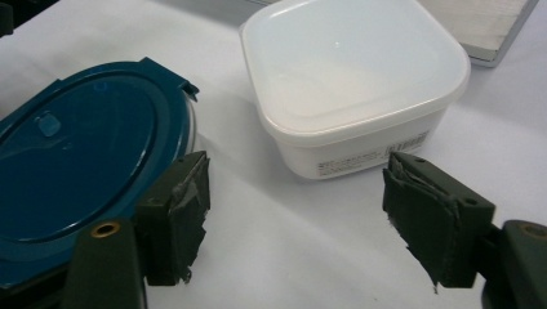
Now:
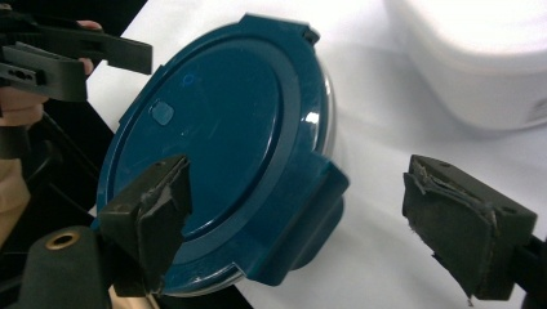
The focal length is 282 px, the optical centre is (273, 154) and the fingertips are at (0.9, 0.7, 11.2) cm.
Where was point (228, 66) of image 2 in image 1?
[119, 97]
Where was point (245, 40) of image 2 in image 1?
[138, 79]
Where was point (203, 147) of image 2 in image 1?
[80, 162]
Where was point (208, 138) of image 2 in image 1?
[86, 155]
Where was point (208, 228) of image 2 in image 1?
[71, 229]
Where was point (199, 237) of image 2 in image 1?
[58, 238]
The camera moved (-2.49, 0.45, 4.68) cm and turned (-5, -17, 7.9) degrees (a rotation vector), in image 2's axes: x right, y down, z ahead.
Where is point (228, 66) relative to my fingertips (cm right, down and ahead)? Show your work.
Same point in image 1: (119, 97)
Lens distortion: small
With the camera's turn undone = (119, 97) rotated by (5, 17, -7.9) degrees = (206, 93)
Parallax in y = 93 - 66 = 27 px
Pixels from centre = 93 - 154 = -61 px
Depth = (focal length · move down - pixels from centre · move ahead) / parallax = (282 · 0.45 - (-61) · 4.68) / 27 = (126.9 - (-285.48)) / 27 = 412.38 / 27 = 15.3 cm
Right of the camera = (x - centre x) · depth / focal length = (228 - 273) · 15.3 / 282 = -2.4 cm
Down from the camera = (y - centre y) · depth / focal length = (66 - 154) · 15.3 / 282 = -4.8 cm
Offset = (right, down, depth) - fingertips = (-2.4, -4.8, 15.3) - (0.9, 0.7, 11.2) = (-3.3, -5.5, 4.1) cm
If I closed now, would that point be between the fingertips? no
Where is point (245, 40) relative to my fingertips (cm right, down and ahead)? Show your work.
Same point in image 1: (138, 79)
Lens distortion: small
With the camera's turn undone = (138, 79) rotated by (5, 17, -7.9) degrees = (219, 73)
Parallax in y = 73 - 40 = 33 px
Pixels from centre = 73 - 154 = -81 px
Depth = (focal length · move down - pixels from centre · move ahead) / parallax = (282 · 0.45 - (-81) · 4.68) / 33 = (126.9 - (-379.08)) / 33 = 505.98 / 33 = 15.3 cm
Right of the camera = (x - centre x) · depth / focal length = (245 - 273) · 15.3 / 282 = -1.5 cm
Down from the camera = (y - centre y) · depth / focal length = (40 - 154) · 15.3 / 282 = -6.2 cm
Offset = (right, down, depth) - fingertips = (-1.5, -6.2, 15.3) - (0.9, 0.7, 11.2) = (-2.4, -6.9, 4.1) cm
If I closed now, would that point be between the fingertips? no
